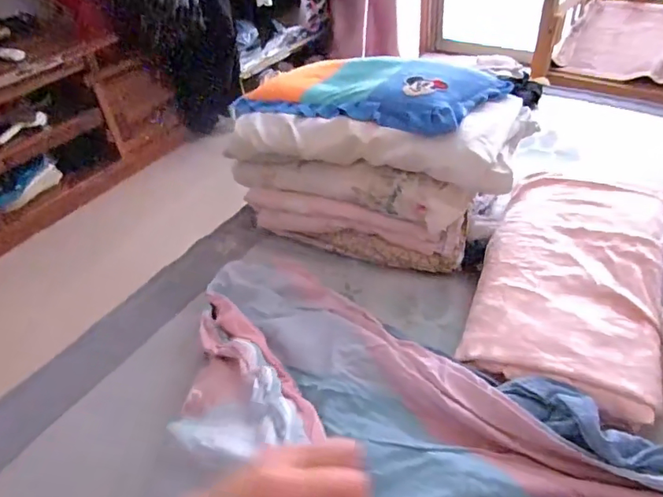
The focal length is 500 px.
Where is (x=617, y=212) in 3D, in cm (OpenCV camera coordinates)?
(54.7, -6.8, 94.0)

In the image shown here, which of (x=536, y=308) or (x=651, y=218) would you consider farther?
(x=651, y=218)

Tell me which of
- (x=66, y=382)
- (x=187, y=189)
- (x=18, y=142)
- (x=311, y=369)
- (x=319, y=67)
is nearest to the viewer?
(x=311, y=369)

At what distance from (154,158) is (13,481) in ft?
5.322

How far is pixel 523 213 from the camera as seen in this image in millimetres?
944

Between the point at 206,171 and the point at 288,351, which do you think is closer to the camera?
the point at 288,351

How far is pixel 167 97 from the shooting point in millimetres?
2090

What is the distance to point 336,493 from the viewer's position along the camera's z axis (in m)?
0.270

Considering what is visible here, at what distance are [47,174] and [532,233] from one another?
1749 mm

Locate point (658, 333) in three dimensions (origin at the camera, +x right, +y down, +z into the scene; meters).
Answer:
(0.506, 0.132, 0.759)

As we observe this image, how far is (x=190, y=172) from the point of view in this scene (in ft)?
7.612

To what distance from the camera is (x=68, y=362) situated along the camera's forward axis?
890 millimetres

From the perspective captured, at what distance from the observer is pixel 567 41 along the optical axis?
1.863 metres

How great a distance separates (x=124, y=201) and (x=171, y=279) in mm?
1316

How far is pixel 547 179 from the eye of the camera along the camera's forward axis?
1.022m

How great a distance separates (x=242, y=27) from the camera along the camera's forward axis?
7.082 feet

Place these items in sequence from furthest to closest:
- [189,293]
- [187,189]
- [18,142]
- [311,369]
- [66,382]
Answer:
[187,189] → [18,142] → [189,293] → [66,382] → [311,369]

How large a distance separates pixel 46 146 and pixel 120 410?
139.3cm

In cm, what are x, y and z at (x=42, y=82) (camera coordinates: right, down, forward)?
(-98.5, -56.7, 177.1)

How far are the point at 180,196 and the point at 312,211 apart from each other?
1.472 meters

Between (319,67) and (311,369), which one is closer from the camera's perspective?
(311,369)

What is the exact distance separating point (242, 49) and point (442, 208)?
1.676 m

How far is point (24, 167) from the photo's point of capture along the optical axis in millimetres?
1829
